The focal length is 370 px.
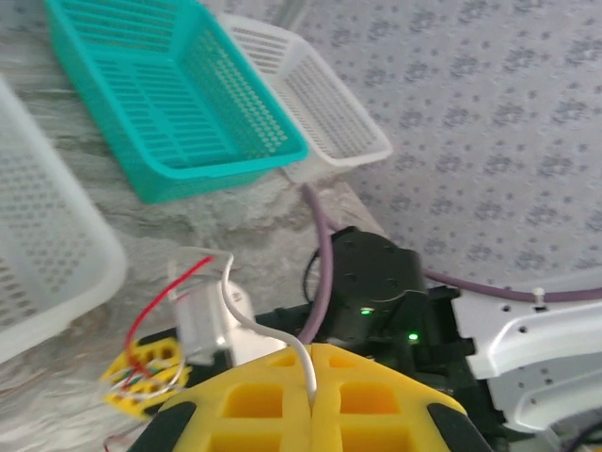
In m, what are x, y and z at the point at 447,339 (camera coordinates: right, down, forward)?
(0.105, 0.084, 0.273)

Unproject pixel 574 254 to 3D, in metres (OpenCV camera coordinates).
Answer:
(0.462, 0.048, 0.627)

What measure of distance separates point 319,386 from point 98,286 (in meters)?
0.258

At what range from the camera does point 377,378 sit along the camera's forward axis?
0.072 meters

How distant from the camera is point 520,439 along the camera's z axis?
15.87 inches

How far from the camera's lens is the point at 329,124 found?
2.657 feet

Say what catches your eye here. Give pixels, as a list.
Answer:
- pale cable (245,321)

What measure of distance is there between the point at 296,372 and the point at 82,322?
0.350 m

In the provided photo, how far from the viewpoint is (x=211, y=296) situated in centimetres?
20.6

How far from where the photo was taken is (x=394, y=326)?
258 mm

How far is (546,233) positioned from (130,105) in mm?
715

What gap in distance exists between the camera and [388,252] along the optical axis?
24.8cm

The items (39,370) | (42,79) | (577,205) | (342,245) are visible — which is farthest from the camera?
(577,205)

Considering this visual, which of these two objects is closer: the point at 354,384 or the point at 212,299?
the point at 354,384

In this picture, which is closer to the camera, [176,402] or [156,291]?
[176,402]

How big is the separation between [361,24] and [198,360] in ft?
2.442

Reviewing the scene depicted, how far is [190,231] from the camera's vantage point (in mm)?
478

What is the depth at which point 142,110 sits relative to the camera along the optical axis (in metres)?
0.544
